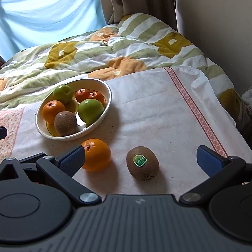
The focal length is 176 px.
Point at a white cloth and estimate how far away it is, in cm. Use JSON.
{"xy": [160, 106], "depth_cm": 39.7}
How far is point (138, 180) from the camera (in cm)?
26.4
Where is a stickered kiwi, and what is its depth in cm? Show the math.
Location: (142, 166)
Edge pixels: (128, 170), (156, 156)
Apparent size = sqrt((156 - 128)^2 + (170 - 156)^2) = 31 px
Physical size: about 5.0 cm
Depth = focal length * physical size / apparent size = 176 * 5.0 / 31 = 28.4 cm
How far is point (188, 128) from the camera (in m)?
0.343
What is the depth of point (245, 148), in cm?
22.7
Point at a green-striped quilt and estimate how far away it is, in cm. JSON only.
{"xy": [90, 54], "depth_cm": 93.0}
